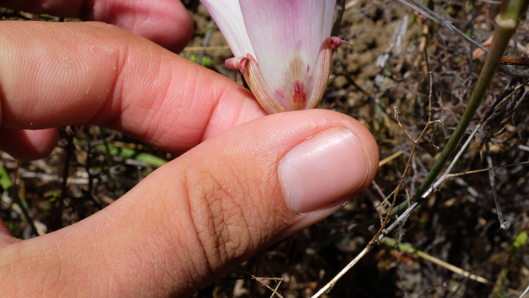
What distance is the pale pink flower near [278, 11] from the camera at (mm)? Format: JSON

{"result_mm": 132}

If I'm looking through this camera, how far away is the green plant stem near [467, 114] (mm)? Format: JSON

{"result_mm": 107}

